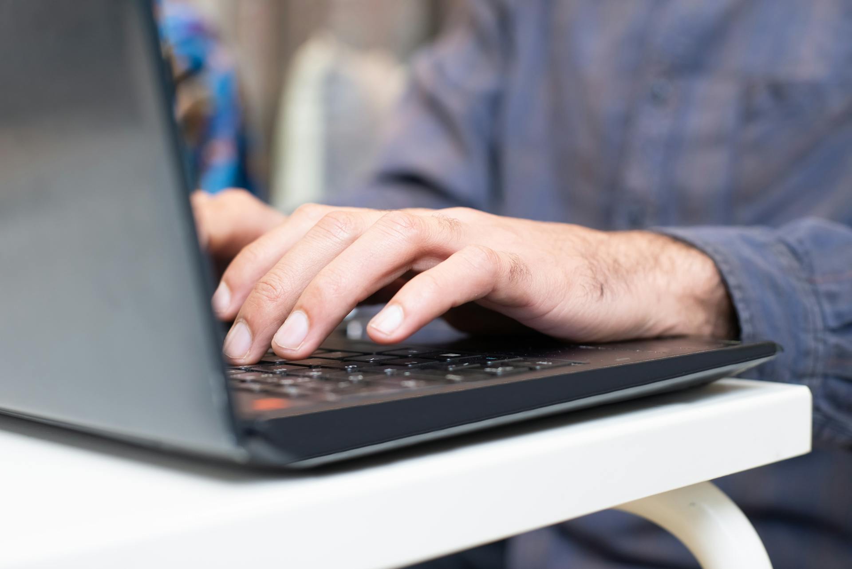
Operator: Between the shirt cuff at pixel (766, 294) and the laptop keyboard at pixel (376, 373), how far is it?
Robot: Around 7.4 in
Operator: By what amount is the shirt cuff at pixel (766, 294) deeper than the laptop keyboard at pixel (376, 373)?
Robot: Around 4.1 in
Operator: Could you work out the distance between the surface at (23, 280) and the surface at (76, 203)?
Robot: Around 1.5 in
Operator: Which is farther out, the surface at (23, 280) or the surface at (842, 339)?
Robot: The surface at (842, 339)
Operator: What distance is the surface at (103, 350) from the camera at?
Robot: Around 10.6 in
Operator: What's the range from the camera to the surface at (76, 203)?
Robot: Around 10.4 in
